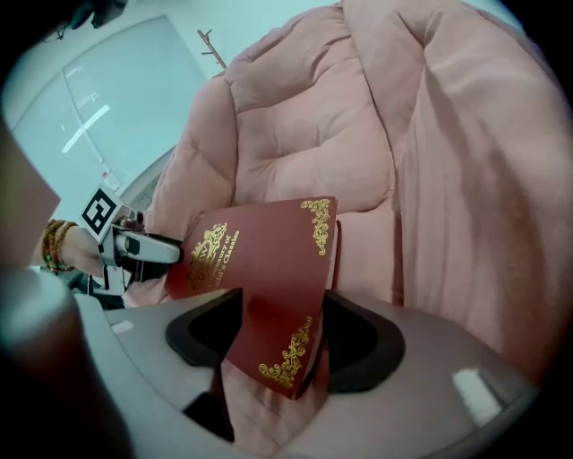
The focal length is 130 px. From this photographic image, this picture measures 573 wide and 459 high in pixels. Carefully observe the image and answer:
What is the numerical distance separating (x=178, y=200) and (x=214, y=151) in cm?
15.8

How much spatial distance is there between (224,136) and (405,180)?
40.3 centimetres

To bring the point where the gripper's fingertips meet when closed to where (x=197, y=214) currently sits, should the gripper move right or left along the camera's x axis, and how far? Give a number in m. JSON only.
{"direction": "left", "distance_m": 0.201}

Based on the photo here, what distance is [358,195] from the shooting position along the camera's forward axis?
18.0 centimetres

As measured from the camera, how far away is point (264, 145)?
287 millimetres

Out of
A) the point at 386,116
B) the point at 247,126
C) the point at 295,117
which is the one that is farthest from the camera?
the point at 247,126

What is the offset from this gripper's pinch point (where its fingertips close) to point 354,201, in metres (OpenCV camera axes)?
(0.110, -0.090, 0.079)

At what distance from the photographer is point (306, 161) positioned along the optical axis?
241mm

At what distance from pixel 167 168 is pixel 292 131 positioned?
0.32 metres

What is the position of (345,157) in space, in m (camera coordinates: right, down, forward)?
(0.091, -0.105, 0.183)

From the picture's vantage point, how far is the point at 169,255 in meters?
0.14

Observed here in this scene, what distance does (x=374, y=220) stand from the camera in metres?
0.15

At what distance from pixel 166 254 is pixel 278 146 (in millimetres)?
292

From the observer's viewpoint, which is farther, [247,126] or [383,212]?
[247,126]

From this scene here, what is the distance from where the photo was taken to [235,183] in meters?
0.34

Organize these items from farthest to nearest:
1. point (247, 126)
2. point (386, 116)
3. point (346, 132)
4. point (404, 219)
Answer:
point (247, 126), point (346, 132), point (386, 116), point (404, 219)

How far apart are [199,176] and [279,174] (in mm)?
207

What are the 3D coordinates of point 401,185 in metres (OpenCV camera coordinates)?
(0.130, -0.046, 0.120)

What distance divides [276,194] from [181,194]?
0.23 m

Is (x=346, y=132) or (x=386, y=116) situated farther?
(x=346, y=132)

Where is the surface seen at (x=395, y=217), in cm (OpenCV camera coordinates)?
(13.1, -1.0, 13.5)

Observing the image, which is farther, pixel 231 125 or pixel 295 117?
pixel 231 125

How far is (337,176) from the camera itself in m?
0.20

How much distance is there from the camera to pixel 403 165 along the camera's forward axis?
0.12 meters

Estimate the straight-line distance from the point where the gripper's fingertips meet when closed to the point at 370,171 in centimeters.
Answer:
18.7

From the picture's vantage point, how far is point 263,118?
27.3 cm
